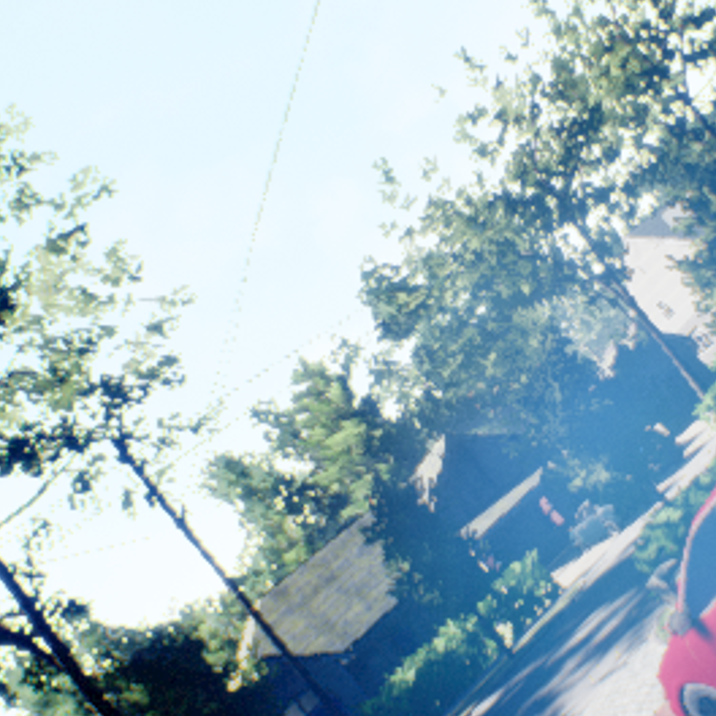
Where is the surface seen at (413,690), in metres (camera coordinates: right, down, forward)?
(1.87, 10.11, 26.67)

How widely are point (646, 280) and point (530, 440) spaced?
5048 centimetres

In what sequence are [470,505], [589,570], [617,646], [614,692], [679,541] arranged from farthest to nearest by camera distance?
[470,505]
[589,570]
[617,646]
[614,692]
[679,541]

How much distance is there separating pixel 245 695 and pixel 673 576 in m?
13.7

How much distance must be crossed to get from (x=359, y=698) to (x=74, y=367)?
54.1ft

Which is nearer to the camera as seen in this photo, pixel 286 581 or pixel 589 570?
pixel 589 570

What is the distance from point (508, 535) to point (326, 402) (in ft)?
129

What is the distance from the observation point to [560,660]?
65.5ft

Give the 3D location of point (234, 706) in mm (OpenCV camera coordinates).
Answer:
(-2850, 8690, 22748)

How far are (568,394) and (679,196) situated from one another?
835 cm

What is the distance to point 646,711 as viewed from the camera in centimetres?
1216

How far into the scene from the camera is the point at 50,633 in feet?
92.3

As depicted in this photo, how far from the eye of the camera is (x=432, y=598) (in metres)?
25.7

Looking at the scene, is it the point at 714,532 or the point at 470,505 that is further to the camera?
the point at 470,505

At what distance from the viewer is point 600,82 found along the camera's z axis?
3293 cm

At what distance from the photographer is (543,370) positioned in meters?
17.0

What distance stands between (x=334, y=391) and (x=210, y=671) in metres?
53.9

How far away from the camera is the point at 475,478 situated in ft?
135

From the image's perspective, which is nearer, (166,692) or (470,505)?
(166,692)

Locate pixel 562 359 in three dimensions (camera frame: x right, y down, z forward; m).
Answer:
(4.10, 0.03, 16.69)

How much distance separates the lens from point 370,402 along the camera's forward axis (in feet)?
252

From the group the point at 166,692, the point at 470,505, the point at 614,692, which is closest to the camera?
the point at 614,692

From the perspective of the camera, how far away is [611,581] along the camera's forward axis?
76.4 feet
